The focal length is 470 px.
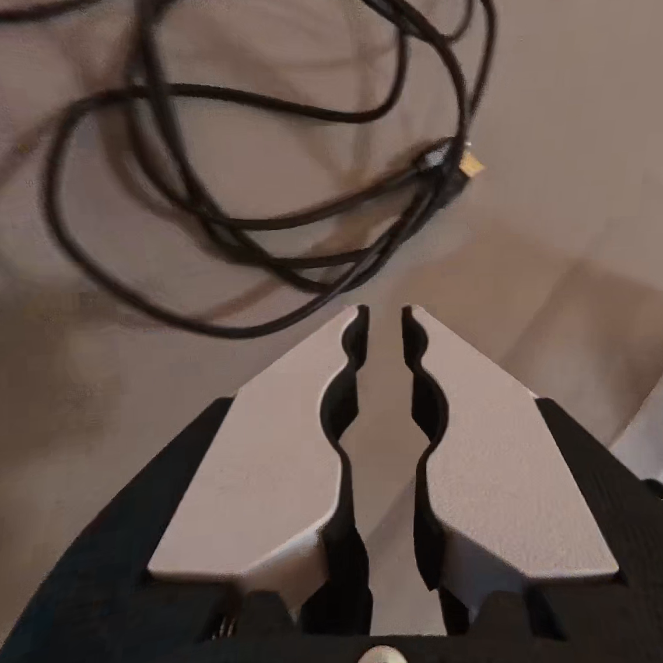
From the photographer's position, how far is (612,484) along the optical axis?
71 millimetres

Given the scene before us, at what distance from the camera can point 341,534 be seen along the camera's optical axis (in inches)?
3.01

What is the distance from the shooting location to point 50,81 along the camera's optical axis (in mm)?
248

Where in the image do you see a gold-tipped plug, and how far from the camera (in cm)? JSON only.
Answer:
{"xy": [470, 169], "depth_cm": 23.9}

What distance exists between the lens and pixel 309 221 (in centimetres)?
23.2

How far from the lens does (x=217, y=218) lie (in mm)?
228

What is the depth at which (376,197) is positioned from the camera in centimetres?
24.0

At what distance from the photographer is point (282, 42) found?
252 mm

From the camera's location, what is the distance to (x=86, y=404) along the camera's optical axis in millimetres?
226

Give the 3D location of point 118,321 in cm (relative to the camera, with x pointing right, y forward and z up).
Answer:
(-9.4, 23.2, 0.4)

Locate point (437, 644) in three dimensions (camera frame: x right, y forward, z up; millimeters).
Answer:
(12, 50, -35)
